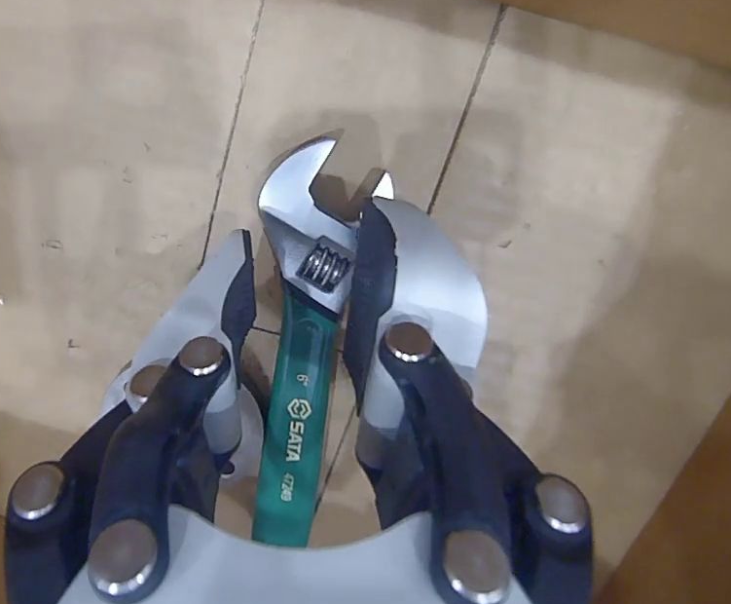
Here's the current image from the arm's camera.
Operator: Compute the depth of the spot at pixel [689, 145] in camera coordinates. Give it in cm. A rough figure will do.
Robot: 13 centimeters
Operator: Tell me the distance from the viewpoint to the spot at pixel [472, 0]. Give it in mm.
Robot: 115 millimeters
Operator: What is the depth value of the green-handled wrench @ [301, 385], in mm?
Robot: 127 millimeters
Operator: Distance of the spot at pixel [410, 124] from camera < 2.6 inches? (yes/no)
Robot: no
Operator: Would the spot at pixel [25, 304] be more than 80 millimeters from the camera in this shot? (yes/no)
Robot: yes
